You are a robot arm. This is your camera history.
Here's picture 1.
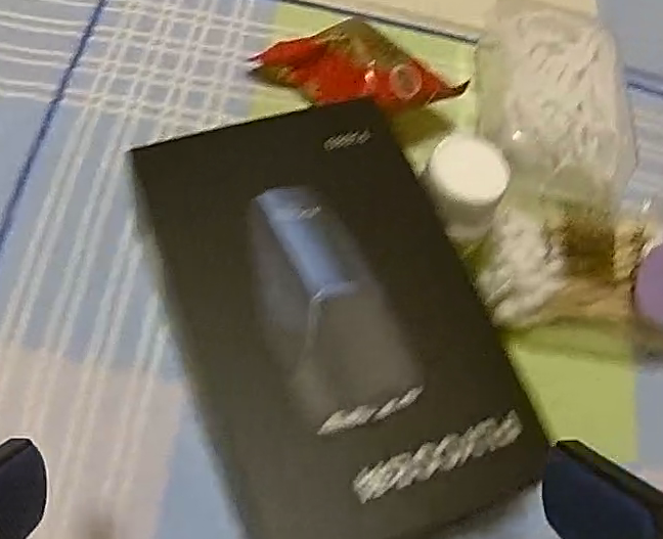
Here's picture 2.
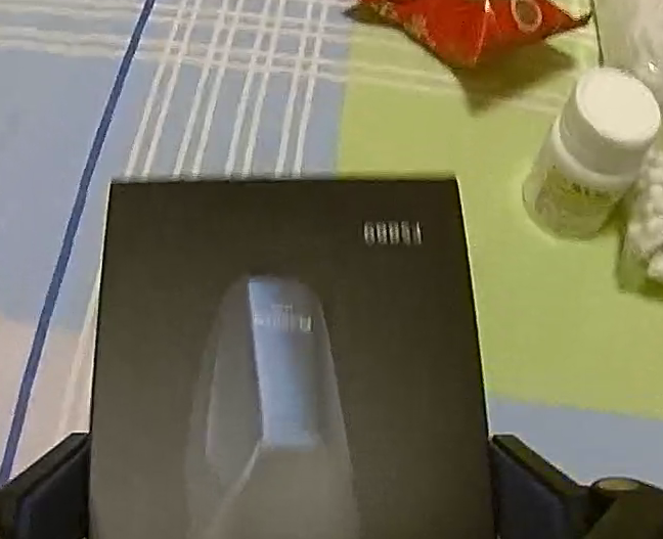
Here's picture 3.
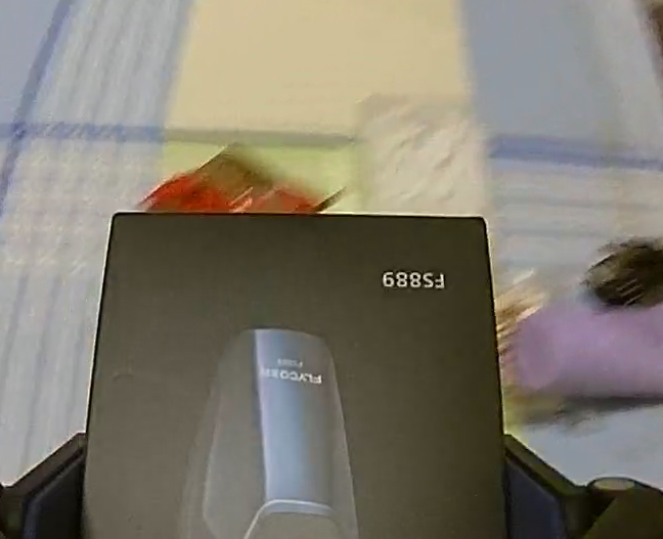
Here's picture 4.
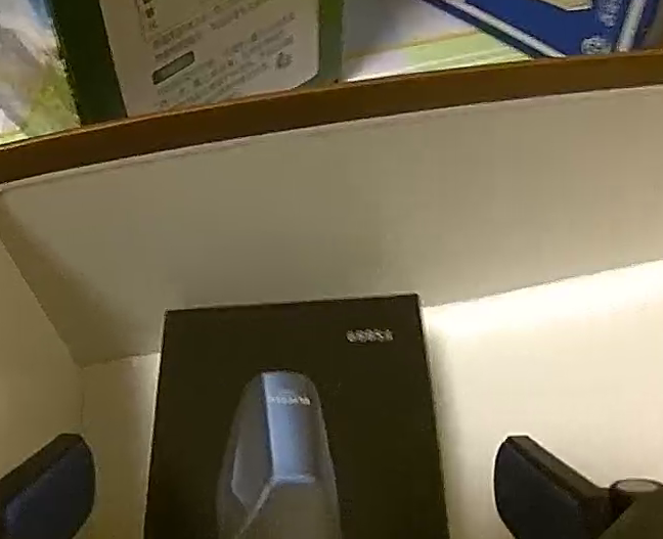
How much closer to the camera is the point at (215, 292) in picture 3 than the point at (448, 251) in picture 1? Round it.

7 centimetres

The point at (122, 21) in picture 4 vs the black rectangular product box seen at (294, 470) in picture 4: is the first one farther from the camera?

yes

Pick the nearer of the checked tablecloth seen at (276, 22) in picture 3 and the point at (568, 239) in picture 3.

the point at (568, 239) in picture 3

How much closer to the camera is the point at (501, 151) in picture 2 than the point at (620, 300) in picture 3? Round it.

7 centimetres

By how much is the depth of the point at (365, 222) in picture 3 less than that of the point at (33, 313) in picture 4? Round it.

6 centimetres

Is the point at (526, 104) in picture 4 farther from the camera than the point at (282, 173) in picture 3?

no

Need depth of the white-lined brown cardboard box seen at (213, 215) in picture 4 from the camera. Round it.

21 centimetres

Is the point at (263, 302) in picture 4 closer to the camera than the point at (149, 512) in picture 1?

no

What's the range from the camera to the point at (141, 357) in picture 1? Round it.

23 centimetres

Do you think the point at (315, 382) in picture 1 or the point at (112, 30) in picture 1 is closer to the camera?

the point at (315, 382) in picture 1

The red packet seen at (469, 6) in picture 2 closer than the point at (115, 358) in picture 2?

no

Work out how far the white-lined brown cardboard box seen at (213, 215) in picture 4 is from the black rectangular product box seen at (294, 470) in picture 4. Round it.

7 centimetres

